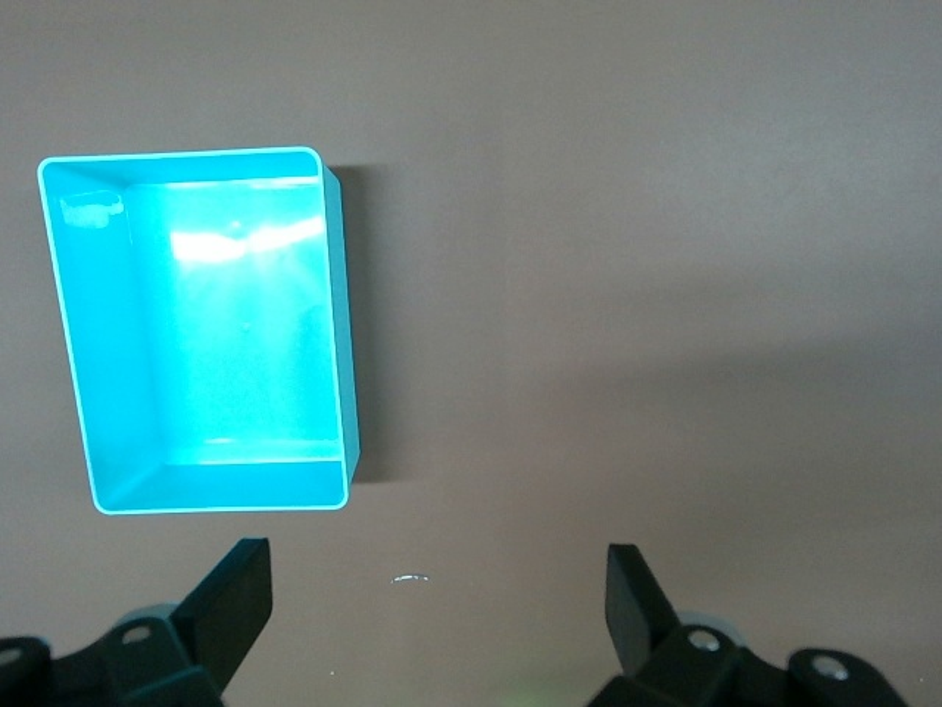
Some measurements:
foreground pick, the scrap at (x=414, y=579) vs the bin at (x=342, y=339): The bin.
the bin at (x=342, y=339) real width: 25.6 centimeters.
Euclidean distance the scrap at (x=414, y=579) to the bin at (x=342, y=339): 29.3 centimeters.
